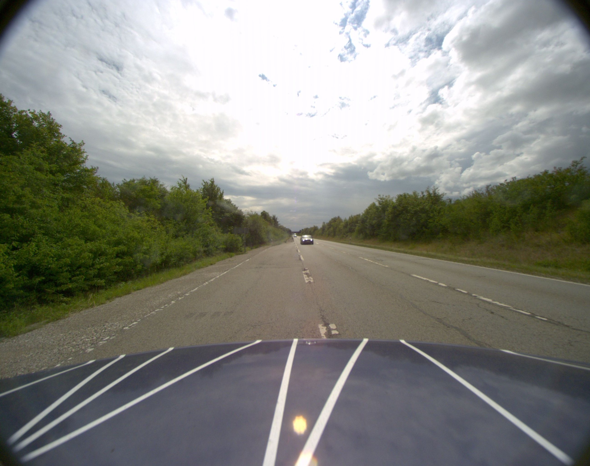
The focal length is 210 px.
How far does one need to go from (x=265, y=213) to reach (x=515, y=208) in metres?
56.4

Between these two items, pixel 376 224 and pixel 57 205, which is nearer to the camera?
pixel 57 205

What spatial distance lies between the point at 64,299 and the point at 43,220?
7.97 ft

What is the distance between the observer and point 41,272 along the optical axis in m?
5.32

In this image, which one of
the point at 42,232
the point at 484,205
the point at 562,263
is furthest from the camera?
the point at 484,205

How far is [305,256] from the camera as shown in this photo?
15.9 metres

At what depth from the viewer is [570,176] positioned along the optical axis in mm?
12423

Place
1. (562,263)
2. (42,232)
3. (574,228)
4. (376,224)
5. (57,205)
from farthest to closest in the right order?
1. (376,224)
2. (574,228)
3. (562,263)
4. (57,205)
5. (42,232)

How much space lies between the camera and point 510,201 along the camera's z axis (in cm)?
1413

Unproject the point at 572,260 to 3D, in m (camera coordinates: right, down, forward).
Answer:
(11.88, 1.09, 8.90)

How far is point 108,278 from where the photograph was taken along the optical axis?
274 inches

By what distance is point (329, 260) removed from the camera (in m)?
13.3

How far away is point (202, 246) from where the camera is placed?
15.5 meters

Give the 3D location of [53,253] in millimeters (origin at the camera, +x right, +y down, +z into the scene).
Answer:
(-6902, 528, 5898)

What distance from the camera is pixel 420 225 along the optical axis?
67.5 ft

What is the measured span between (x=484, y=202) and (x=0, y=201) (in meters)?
25.4

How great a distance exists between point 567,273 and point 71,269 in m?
17.6

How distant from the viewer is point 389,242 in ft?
85.7

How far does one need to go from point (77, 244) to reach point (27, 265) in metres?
1.18

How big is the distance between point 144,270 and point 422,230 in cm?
2270

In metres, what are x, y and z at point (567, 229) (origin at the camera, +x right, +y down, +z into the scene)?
(13.11, -0.26, 10.00)

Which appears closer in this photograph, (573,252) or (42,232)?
(42,232)

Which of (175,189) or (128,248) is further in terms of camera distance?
(175,189)
